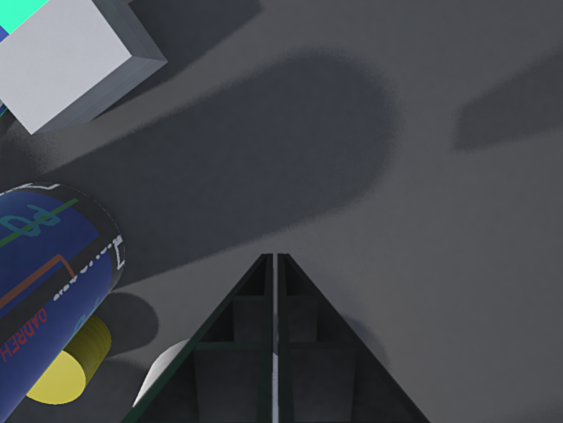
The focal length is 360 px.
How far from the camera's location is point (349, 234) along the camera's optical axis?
180 mm

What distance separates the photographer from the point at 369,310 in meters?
0.195

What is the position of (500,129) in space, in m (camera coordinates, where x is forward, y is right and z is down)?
(0.162, 0.098, -0.036)

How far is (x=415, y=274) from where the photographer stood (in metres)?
0.187

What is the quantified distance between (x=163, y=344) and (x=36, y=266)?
10.0cm

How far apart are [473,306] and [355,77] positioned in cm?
13.5

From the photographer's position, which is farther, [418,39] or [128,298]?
[128,298]

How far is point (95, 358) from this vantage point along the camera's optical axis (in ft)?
0.606

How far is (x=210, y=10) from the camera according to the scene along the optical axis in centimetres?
14.6

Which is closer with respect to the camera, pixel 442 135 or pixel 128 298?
pixel 442 135

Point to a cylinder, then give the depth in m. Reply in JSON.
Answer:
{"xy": [74, 365], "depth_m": 0.172}

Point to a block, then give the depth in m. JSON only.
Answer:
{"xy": [70, 59], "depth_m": 0.116}

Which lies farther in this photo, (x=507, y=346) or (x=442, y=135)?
(x=507, y=346)

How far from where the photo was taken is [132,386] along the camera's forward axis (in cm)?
21.3

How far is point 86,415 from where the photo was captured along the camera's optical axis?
22.1 cm

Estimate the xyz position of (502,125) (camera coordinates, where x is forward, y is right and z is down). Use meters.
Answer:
(0.162, 0.098, -0.038)

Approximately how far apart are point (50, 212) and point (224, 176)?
7.2 centimetres

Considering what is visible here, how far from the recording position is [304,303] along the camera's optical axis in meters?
0.074

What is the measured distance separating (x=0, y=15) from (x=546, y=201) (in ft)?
0.792
